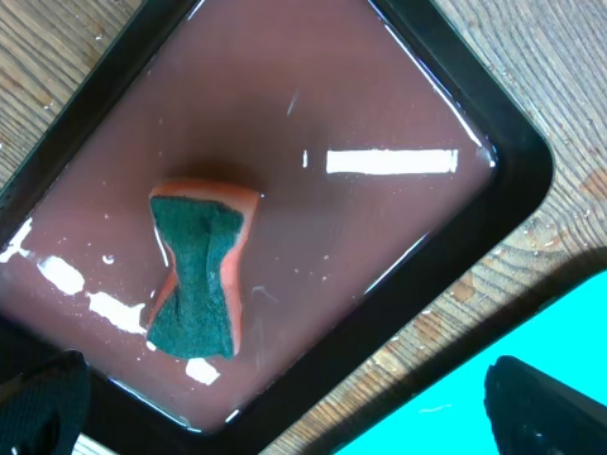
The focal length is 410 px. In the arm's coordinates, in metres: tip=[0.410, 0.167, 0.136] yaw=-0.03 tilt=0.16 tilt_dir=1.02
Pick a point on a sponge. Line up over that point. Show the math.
Sponge: at (204, 210)
Where the gripper would land: (267, 213)
Error right in the picture ≈ -0.030 m
Error up in the picture ≈ 0.010 m
Picture right, in the arm's axes = (cos(yaw), sin(yaw)) = (cos(-0.03), sin(-0.03)) = (1.000, -0.030)
Picture up, in the arm's axes = (-sin(yaw), cos(yaw)) = (0.030, 1.000)
Move = error right × picture right + error up × picture up = -0.030 × (1.000, -0.030) + 0.010 × (0.030, 1.000) = (-0.030, 0.011) m
Target = tip + move = (0.410, 0.167) + (-0.030, 0.011) = (0.380, 0.178) m
Distance to move = √((-0.030)² + 0.011²) = 0.032 m
Lined up to begin with (within 0.02 m)? 0.032 ≥ 0.02, so no
